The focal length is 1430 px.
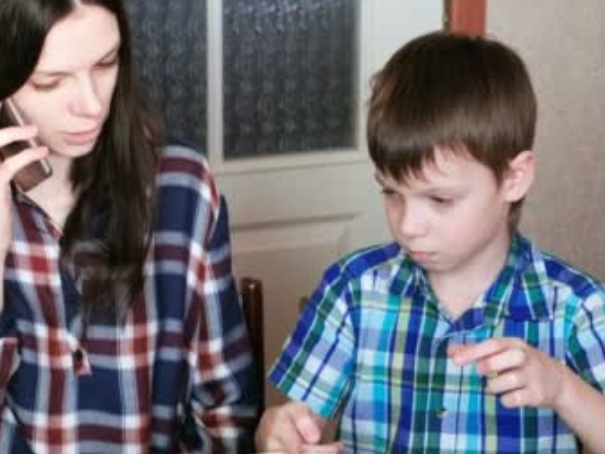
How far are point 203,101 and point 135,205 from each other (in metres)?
0.88

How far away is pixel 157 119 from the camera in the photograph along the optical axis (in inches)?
64.1

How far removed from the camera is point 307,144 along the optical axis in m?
2.54

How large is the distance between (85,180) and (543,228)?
3.82 ft

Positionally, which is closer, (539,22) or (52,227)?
(52,227)

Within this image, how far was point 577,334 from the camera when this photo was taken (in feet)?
4.90

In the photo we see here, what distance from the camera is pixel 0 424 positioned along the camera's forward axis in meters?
1.60

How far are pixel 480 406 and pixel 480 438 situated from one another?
0.03 meters

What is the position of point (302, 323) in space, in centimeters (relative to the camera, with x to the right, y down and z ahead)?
(0, 11, 156)

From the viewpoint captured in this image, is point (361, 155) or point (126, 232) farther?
point (361, 155)

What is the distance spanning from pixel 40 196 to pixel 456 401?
1.69 ft

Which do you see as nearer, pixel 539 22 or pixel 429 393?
pixel 429 393

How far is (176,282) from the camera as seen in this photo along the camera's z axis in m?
1.63

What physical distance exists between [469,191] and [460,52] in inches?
6.1

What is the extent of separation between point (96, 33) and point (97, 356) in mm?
379

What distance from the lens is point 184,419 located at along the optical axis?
5.59 ft

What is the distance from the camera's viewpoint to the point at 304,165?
2.54 m

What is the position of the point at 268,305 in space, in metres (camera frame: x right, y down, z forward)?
(-0.06, 0.14, 2.52)

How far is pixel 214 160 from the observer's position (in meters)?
2.48

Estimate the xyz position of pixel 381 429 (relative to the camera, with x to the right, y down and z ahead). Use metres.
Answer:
(0.08, 0.22, 1.55)

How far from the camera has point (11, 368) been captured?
1.53m
